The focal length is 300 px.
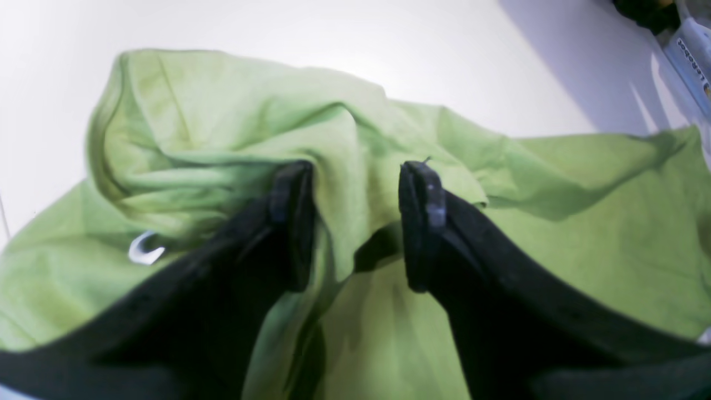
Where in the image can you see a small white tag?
(145, 250)

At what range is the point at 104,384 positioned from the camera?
43 millimetres

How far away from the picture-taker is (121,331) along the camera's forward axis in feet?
0.169
